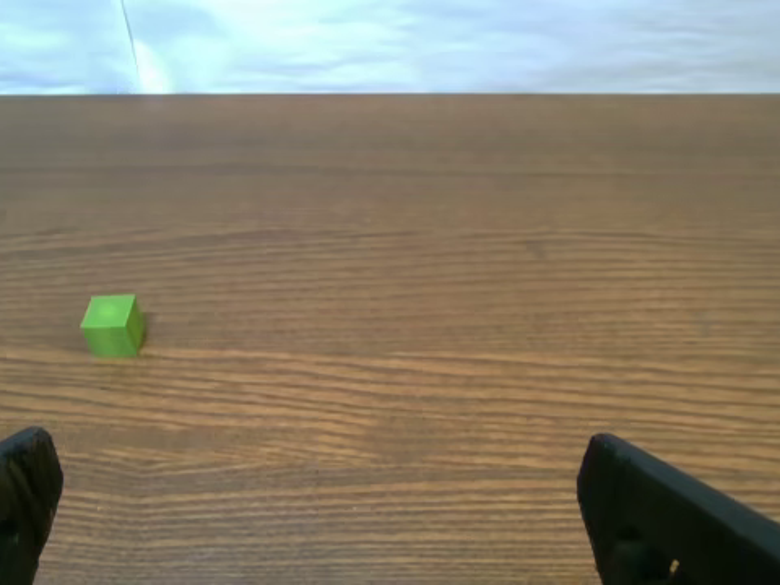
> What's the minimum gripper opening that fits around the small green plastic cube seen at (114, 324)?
approximately 3.5 cm
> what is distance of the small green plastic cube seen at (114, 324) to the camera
approximately 30.9 cm
